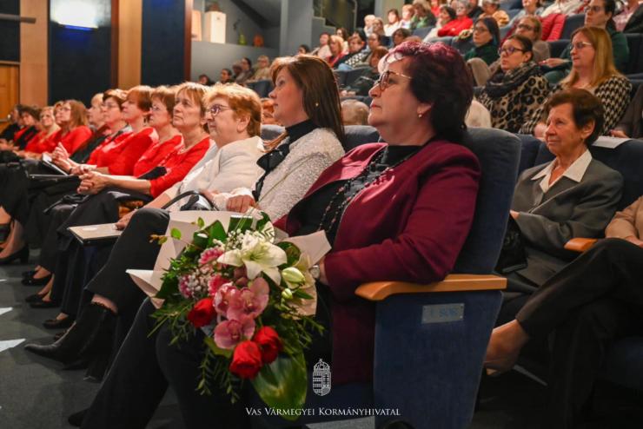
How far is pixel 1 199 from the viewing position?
14.2 ft

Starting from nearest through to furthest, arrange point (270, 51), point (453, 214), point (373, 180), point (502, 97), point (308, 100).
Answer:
point (453, 214)
point (373, 180)
point (308, 100)
point (502, 97)
point (270, 51)

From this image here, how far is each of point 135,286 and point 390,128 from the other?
0.96 m

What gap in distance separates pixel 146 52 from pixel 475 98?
19.0 ft

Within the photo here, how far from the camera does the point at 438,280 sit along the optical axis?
53.2 inches

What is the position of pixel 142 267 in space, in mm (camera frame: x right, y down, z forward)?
(-552, 164, 2072)

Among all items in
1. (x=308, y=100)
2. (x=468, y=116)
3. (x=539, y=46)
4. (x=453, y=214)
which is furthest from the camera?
(x=539, y=46)

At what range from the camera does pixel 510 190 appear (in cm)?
141

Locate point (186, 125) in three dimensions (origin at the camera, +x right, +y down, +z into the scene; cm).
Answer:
(-59, -39, 293)

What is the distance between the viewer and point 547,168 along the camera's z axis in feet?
7.54

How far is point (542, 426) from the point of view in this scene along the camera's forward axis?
5.50 ft

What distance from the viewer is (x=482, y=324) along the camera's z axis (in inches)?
56.7

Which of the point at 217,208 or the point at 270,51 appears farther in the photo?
the point at 270,51

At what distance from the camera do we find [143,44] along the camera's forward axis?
334 inches

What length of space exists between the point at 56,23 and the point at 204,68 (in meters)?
2.42

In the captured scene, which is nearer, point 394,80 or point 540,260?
point 394,80

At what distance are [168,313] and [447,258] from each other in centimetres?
55

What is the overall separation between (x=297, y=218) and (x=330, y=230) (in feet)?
0.54

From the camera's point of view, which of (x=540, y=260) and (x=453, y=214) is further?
(x=540, y=260)

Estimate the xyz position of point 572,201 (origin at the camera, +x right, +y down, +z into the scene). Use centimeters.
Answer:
(79, -4, 213)

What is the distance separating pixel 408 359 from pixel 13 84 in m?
8.48

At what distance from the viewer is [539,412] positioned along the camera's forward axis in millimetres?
2055

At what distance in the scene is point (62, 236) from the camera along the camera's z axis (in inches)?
114
